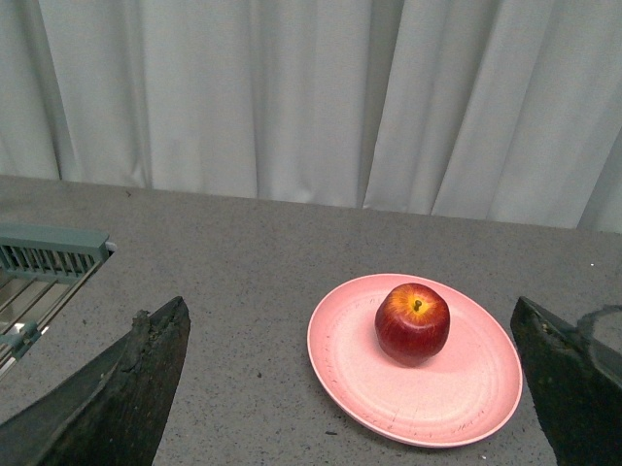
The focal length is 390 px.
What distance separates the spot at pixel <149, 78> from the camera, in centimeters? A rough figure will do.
~65 centimeters
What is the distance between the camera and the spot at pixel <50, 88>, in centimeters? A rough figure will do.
~70 centimeters
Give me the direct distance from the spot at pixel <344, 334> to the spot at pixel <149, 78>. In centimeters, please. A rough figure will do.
~53 centimeters
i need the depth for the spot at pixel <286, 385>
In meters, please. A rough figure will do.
~0.40 meters
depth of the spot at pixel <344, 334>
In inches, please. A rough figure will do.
~18 inches
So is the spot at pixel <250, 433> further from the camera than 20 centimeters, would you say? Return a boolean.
true
